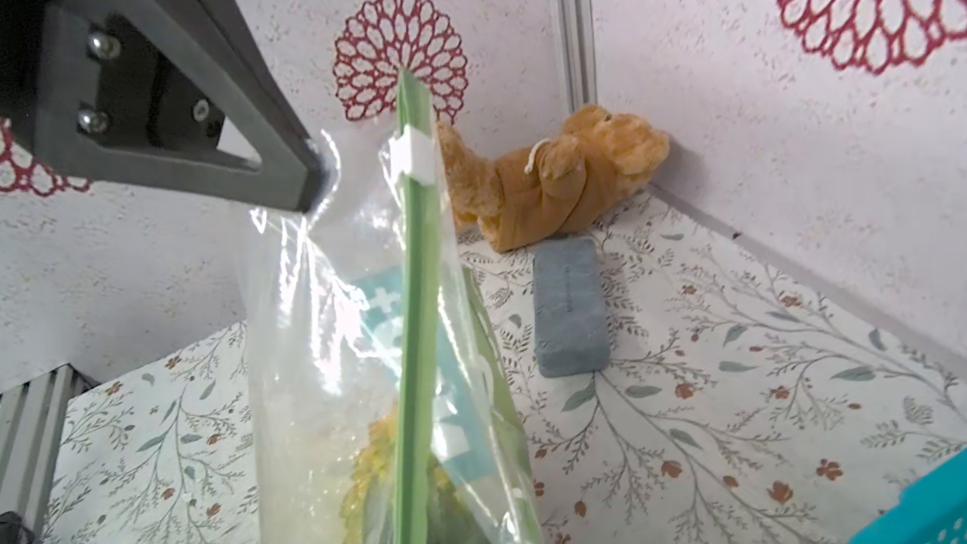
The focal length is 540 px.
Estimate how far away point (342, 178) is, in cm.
16.1
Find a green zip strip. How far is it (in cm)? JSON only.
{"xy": [414, 101], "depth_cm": 14.0}
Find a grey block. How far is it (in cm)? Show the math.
Position in the image: (568, 280)
Opposite edges: (534, 310), (604, 302)
Apparent size = √((604 − 534)² + (310 − 302)²) = 70 px
Actual size ≈ 6.7 cm
Distance from the camera = focal length × actual size / apparent size = 540 × 6.7 / 70 = 51.7 cm
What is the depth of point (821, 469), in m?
0.39
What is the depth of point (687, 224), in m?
0.63
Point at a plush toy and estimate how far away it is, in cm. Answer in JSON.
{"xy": [537, 194], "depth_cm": 58.3}
